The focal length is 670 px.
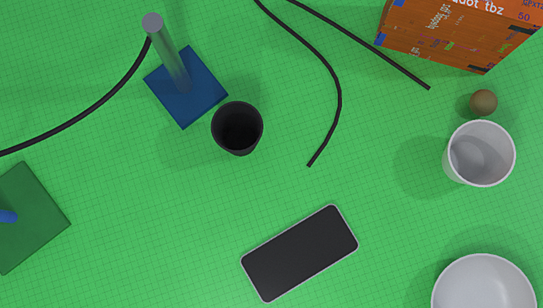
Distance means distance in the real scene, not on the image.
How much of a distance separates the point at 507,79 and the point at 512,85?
1.1cm

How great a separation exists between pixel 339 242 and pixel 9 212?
0.462 m

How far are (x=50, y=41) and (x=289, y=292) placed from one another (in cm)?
51.3

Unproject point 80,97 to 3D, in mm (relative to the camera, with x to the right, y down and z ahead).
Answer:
(-282, -83, 988)

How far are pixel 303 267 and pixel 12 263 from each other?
0.409 m

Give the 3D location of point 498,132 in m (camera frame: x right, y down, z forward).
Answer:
(0.309, -0.029, 0.907)

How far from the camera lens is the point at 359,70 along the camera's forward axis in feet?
3.264

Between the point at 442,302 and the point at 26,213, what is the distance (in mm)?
601

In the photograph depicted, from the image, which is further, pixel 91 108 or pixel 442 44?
pixel 442 44

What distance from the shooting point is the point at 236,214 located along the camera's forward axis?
96.4cm

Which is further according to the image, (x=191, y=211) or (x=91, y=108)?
(x=191, y=211)

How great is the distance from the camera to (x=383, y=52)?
0.999 metres

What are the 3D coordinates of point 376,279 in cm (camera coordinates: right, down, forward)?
(15.0, 17.9, 95.0)

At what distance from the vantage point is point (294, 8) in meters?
1.009

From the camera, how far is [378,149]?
978 millimetres

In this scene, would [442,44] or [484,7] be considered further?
[442,44]

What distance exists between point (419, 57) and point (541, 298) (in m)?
0.388

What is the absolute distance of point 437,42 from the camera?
3.015 ft

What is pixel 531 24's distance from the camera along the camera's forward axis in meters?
0.779

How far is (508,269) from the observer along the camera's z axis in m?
0.924

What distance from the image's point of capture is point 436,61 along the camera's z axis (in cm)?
99.3
